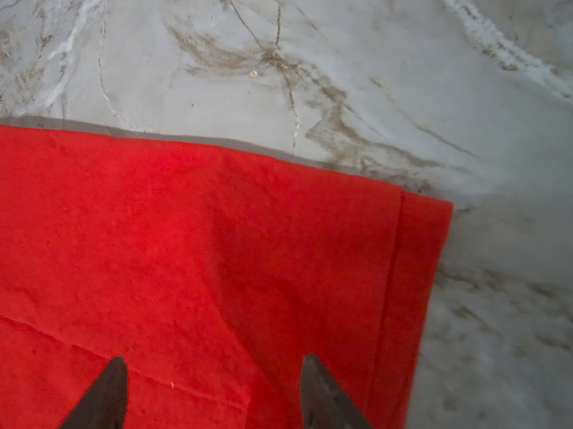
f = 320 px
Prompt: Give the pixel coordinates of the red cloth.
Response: (111, 230)

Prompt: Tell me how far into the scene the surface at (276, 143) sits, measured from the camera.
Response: 17.2 cm

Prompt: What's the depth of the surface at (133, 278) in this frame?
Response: 16.1 cm

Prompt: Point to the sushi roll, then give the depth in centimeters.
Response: The camera can't see the sushi roll from here.

